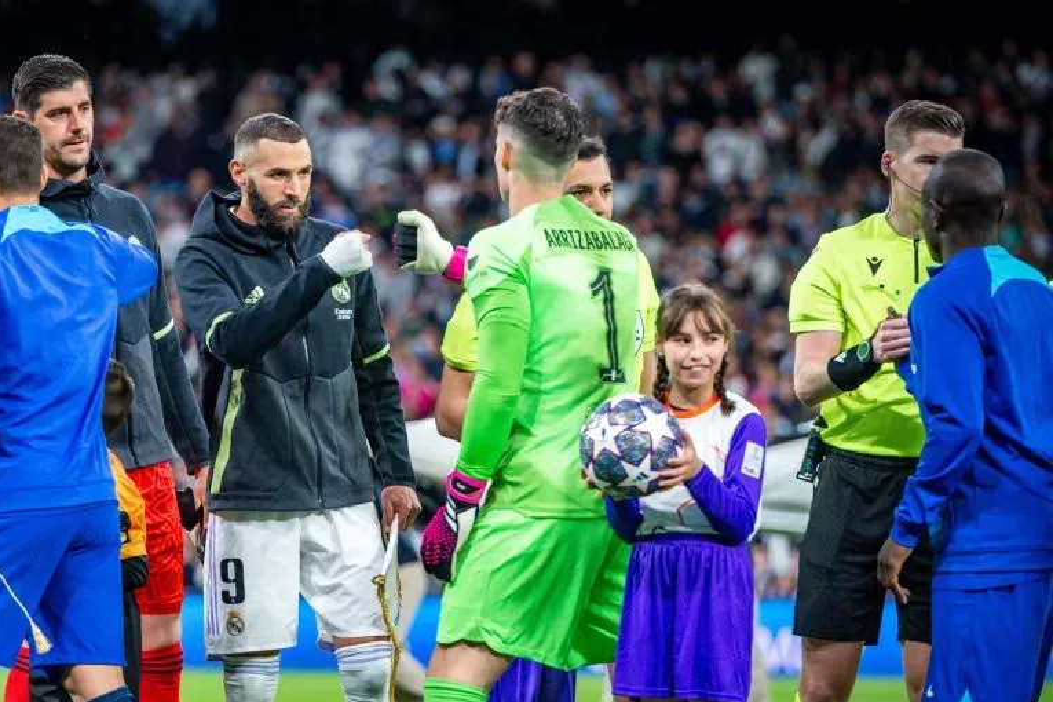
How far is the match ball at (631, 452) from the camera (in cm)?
978.9
